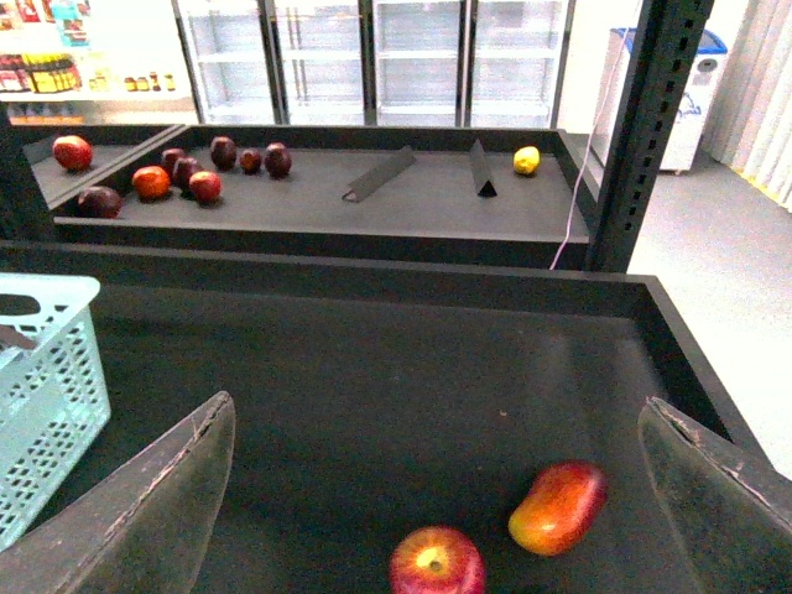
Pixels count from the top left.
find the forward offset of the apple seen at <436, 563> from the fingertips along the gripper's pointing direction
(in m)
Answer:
0.167 meters
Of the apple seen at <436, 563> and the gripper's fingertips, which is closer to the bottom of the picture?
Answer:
The apple seen at <436, 563>
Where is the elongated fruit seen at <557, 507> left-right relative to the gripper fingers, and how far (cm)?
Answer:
Right by 14.1 centimeters
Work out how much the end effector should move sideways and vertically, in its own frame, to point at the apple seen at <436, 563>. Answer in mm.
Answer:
Right by 25 millimeters; down by 321 millimeters
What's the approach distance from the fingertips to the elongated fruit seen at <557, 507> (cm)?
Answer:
22.4 centimeters
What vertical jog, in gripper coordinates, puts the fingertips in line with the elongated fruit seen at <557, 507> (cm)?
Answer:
Down by 32.4 centimeters
